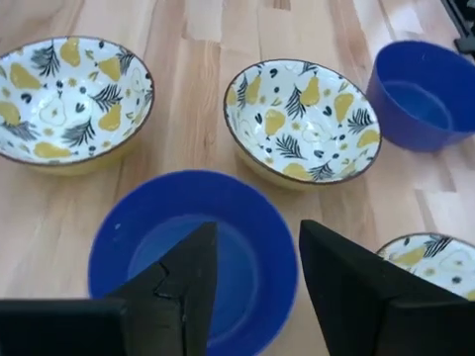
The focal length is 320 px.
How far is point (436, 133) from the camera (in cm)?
27.0
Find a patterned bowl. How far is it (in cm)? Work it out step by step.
Position in the image: (302, 123)
Endpoints: (237, 143), (366, 100)
Size in pixels = sqrt((366 - 237)^2 + (143 - 100)^2) = 136 px
Real size: about 11.0 cm
Depth = focal length * real size / size in pixels = 320 * 11.0 / 136 = 25.9 cm
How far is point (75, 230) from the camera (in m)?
0.229
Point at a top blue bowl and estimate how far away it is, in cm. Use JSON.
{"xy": [433, 98], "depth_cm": 34.6}
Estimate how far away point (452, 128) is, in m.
0.327
